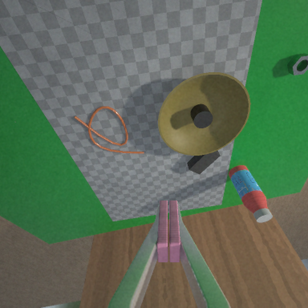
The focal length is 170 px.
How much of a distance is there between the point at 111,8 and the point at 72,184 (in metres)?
0.337

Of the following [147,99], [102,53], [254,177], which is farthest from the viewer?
[254,177]

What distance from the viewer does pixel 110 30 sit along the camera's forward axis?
22.0cm

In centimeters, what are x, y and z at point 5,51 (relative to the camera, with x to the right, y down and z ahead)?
(-18.6, -13.0, 23.1)

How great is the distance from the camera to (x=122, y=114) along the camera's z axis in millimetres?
295

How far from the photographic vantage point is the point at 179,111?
0.292 m

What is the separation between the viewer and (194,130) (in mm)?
319

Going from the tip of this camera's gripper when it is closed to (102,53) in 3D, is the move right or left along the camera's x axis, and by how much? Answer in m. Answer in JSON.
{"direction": "left", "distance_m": 0.081}

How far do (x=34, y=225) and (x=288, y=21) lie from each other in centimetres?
69.5

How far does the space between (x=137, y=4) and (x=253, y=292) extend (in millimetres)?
810

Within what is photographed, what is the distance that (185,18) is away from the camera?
0.213 metres

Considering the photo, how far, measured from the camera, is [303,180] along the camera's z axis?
17.84 inches

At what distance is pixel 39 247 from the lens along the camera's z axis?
2.208 meters

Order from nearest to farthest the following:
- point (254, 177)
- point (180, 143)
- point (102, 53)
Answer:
point (102, 53) < point (180, 143) < point (254, 177)

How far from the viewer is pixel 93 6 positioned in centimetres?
20.4

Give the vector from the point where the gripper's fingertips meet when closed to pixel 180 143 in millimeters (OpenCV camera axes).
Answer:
(38, -66, 175)

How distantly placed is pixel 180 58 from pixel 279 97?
19.0cm

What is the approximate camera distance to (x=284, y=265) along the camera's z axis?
583 millimetres

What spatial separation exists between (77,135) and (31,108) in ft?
0.247

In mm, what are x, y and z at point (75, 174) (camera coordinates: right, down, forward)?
(-168, 44, 384)

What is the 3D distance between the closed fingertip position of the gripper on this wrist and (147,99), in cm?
19.2

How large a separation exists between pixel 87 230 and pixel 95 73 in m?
0.476

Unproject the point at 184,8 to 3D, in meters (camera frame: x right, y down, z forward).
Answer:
(0.037, -0.176, 0.207)

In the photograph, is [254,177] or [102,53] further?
[254,177]
